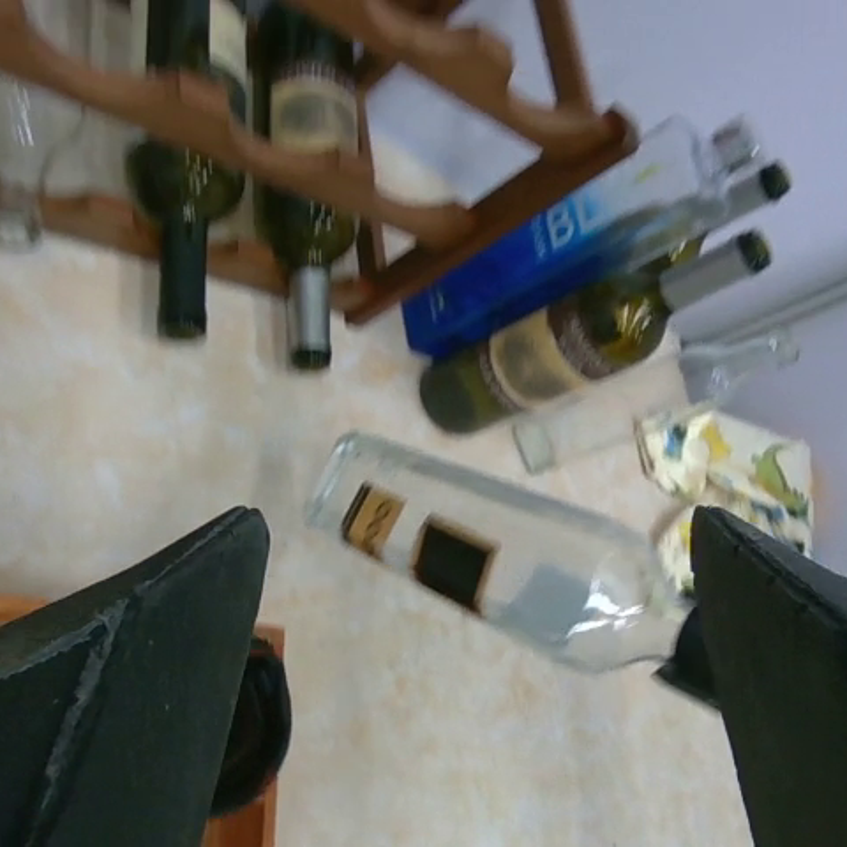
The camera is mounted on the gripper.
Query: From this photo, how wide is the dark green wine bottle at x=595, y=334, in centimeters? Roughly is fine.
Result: 6 centimeters, roughly.
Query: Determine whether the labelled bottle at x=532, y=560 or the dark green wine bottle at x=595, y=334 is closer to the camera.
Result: The labelled bottle is nearer.
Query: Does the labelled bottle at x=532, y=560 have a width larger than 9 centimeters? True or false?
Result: False
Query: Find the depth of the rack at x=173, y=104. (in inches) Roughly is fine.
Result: 15 inches from the camera.
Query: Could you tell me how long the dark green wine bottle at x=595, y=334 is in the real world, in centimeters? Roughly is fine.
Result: Maybe 29 centimeters.
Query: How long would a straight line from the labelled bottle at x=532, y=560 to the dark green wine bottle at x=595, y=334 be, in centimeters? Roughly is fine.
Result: My estimate is 24 centimeters.
